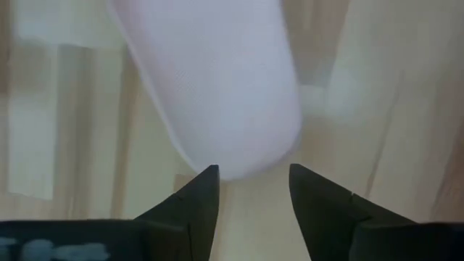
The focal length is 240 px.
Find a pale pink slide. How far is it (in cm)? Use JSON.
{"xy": [208, 44], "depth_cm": 14.7}
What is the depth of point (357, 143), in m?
0.157
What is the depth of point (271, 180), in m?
0.161
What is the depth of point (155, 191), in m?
0.166
